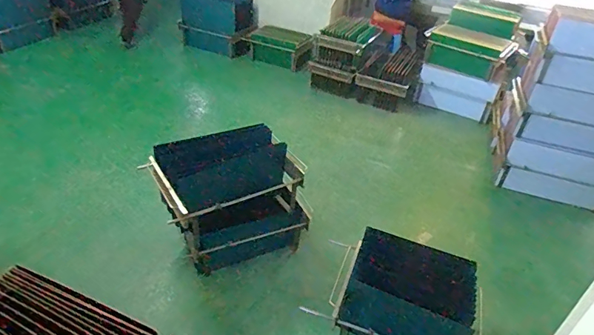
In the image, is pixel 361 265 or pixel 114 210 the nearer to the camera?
pixel 361 265

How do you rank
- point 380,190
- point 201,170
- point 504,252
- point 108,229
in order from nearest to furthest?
point 201,170, point 108,229, point 504,252, point 380,190

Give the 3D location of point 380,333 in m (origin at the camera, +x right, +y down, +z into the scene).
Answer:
(0.333, 0.664, 1.675)

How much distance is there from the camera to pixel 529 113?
2.494 metres

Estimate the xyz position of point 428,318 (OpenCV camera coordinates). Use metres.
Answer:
(0.506, 0.581, 1.617)

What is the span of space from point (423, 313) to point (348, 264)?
33.9cm

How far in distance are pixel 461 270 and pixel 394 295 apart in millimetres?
278

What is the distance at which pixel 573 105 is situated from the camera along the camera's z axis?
238.3 centimetres

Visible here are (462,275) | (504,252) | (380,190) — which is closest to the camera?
(462,275)

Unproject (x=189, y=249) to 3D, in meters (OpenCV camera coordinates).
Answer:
(-0.470, 0.357, 1.832)

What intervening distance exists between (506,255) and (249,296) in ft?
4.753

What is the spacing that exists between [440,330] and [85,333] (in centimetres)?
124.5

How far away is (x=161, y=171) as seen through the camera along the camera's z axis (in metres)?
1.706

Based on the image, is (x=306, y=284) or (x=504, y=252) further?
(x=504, y=252)

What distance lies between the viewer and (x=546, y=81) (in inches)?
91.79

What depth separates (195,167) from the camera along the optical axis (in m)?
1.798

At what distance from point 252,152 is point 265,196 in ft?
0.681

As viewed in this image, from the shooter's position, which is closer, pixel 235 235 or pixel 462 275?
pixel 462 275

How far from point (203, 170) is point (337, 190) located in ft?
3.634

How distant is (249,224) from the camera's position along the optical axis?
1.906 m

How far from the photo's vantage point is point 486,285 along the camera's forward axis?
2.110 metres

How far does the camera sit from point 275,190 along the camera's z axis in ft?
6.202

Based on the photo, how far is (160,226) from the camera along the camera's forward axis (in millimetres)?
2115
